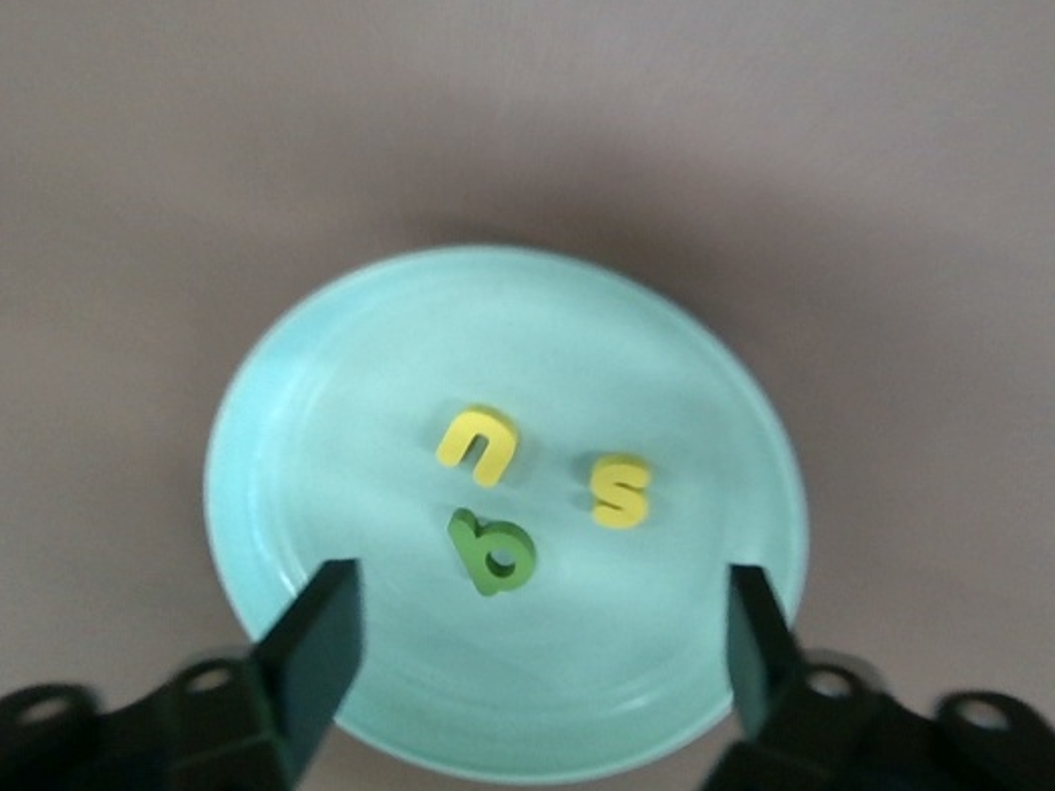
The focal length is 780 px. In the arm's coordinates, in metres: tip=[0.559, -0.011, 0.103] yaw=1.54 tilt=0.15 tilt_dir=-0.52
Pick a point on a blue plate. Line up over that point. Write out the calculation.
Blue plate: at (544, 459)
Where the gripper would land: (586, 417)
Error right in the picture ≈ -0.015 m
Error up in the picture ≈ -0.015 m
Picture right, in the arm's axes = (cos(yaw), sin(yaw)) = (cos(1.54), sin(1.54)) = (0.031, 1.000)
Picture up, in the arm's axes = (-sin(yaw), cos(yaw)) = (-1.000, 0.031)
Move = error right × picture right + error up × picture up = -0.015 × (0.031, 1.000) + (-0.015) × (-1.000, 0.031) = (0.015, -0.015) m
New position = tip + move = (0.559, -0.011) + (0.015, -0.015) = (0.574, -0.026) m
Distance to move = √(0.015² + (-0.015)²) = 0.021 m
Lined up before moving (within 0.02 m)? 0.021 ≥ 0.02, so no
